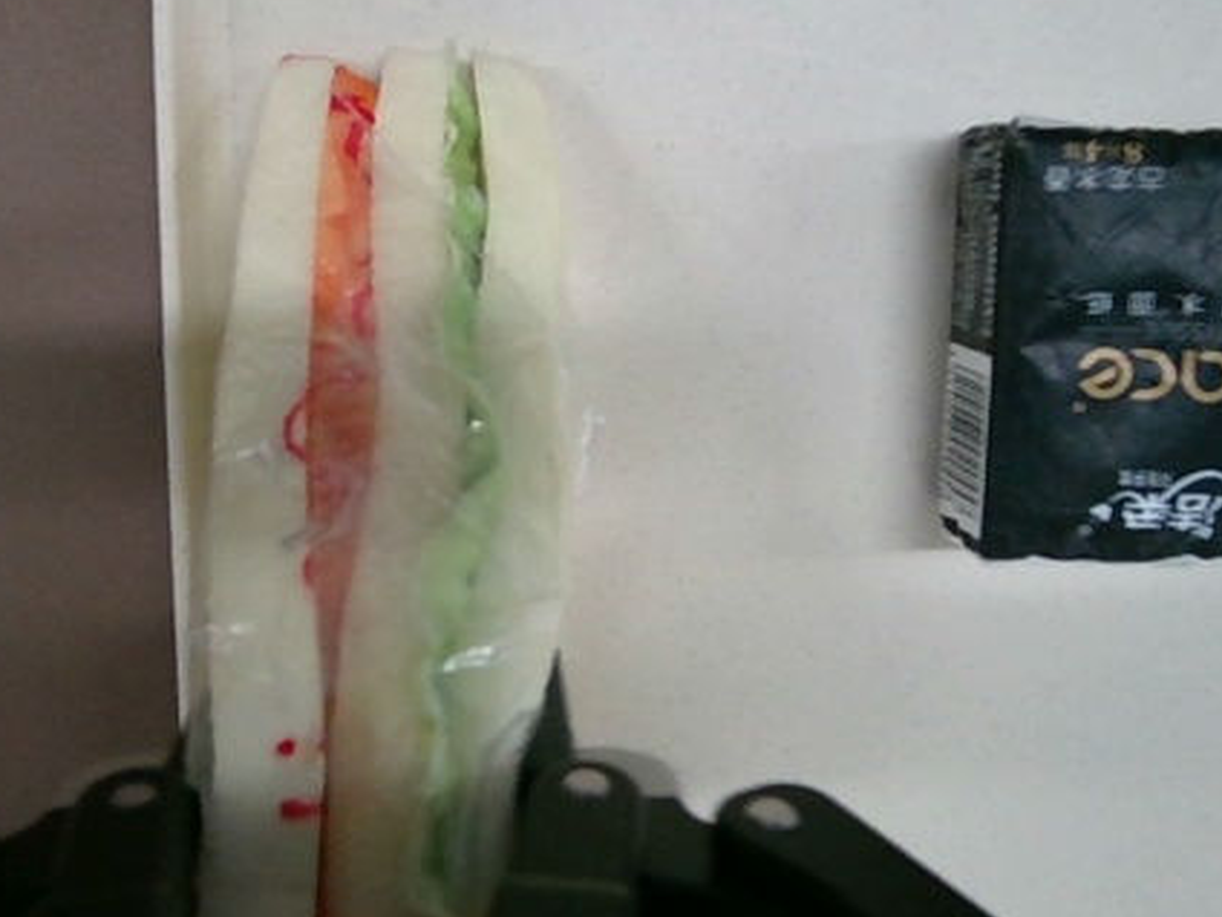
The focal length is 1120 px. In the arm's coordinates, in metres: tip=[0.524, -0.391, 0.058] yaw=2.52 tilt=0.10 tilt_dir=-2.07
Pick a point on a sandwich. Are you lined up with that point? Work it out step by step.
Sandwich: pixel (384, 529)
Going straight down, the gripper lands at: (461, 696)
Error right in the picture: about -0.007 m
Error up in the picture: about 0.031 m
Picture right, in the arm's axes = (cos(yaw), sin(yaw)) = (cos(2.52), sin(2.52)) = (-0.813, 0.582)
Picture up, in the arm's axes = (-sin(yaw), cos(yaw)) = (-0.582, -0.813)
Move = error right * picture right + error up * picture up = -0.007 * (-0.813, 0.582) + 0.031 * (-0.582, -0.813) = (-0.012, -0.029) m
Goal = tip + move = (0.524, -0.391) + (-0.012, -0.029) = (0.512, -0.420) m
Length of the move = sqrt((-0.012)^2 + (-0.029)^2) = 0.031 m
Lined up (within 0.02 m)? 0.031 >= 0.02, so no
